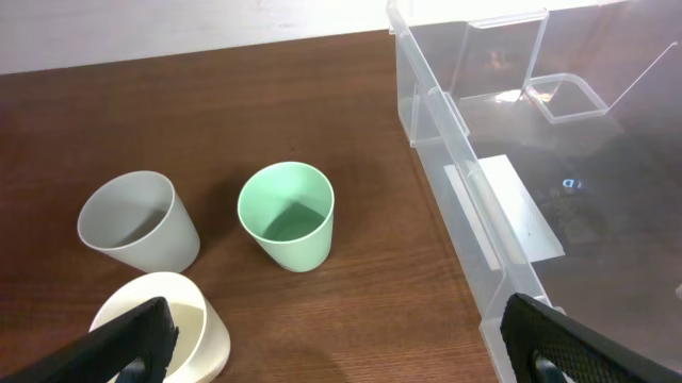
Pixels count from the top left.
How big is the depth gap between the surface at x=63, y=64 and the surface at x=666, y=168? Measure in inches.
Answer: It's 7.5 in deeper.
